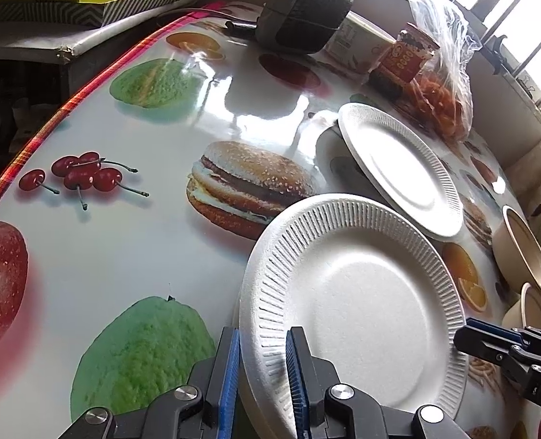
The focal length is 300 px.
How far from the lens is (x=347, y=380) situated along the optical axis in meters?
0.137

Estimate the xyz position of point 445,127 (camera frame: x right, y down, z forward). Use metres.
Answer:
(0.313, -0.177, 0.451)

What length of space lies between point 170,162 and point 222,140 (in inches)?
1.83

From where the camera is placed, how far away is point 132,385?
0.105 m

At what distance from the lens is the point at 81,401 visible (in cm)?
9.1

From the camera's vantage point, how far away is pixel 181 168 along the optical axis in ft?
0.606

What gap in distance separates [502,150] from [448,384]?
88.0 cm

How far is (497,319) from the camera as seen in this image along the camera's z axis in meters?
0.238

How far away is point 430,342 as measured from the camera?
17.1 cm

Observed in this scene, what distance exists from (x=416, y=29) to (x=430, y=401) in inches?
18.69

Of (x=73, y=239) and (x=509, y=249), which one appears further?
(x=509, y=249)

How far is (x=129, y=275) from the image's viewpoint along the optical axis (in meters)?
0.134

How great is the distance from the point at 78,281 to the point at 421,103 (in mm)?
541

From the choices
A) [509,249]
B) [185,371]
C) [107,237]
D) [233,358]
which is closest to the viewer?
[233,358]

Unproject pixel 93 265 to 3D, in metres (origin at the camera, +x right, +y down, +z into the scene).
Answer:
(-0.089, 0.021, 0.129)

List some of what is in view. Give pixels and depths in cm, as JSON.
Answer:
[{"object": "white foam plate", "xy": [353, 313], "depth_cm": 16.0}, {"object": "table", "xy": [147, 246], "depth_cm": 14.6}, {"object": "jar", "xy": [411, 53], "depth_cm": 37.2}]

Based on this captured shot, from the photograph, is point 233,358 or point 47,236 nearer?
point 233,358

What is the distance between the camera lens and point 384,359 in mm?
152
